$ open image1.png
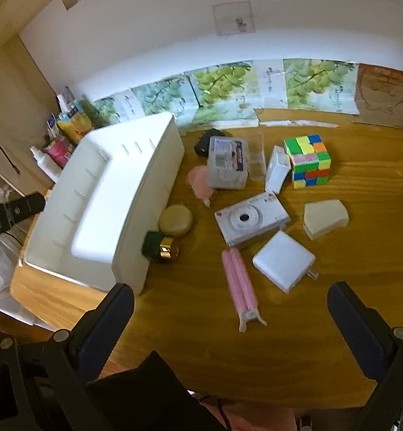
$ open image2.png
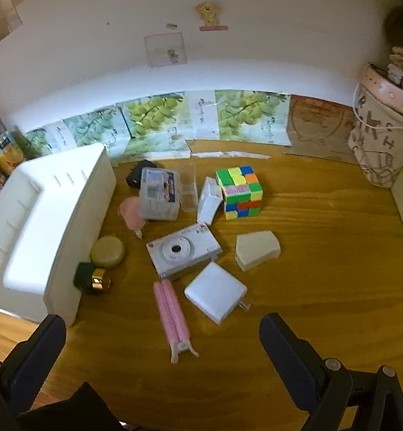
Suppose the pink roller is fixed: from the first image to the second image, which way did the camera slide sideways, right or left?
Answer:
right
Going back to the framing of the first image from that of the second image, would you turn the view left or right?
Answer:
left
